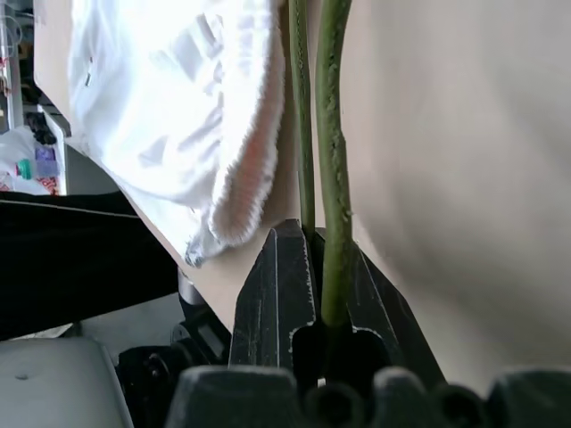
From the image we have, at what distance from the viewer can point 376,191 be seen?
12.1 cm

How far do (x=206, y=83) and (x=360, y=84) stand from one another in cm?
8.7

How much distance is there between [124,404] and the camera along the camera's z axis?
291mm

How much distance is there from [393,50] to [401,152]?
33 mm

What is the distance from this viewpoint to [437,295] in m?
0.109

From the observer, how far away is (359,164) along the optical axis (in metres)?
0.125

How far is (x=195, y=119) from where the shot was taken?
18.7 centimetres

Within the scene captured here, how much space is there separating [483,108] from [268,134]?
80 mm

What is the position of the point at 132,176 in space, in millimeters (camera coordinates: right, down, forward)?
(-106, -26, 249)

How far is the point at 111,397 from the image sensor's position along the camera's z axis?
11.38 inches

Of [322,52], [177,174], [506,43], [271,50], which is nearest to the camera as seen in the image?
[322,52]

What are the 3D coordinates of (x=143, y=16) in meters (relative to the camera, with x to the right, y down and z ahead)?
(-0.093, -0.132, 0.234)

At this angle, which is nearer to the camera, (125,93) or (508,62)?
(508,62)

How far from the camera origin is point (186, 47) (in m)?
0.187

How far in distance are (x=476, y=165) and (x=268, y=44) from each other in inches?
3.56

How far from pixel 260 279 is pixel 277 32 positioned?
0.358 feet

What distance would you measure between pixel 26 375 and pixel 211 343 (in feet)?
0.507

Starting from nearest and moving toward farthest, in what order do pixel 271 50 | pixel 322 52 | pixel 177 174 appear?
pixel 322 52 → pixel 271 50 → pixel 177 174

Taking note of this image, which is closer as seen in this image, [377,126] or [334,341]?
[334,341]

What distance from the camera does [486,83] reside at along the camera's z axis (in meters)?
0.093

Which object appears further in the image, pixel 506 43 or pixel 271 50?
pixel 271 50

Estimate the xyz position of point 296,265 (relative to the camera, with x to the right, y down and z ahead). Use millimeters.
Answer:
(3, 10, 69)

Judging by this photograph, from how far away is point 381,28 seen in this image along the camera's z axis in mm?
114
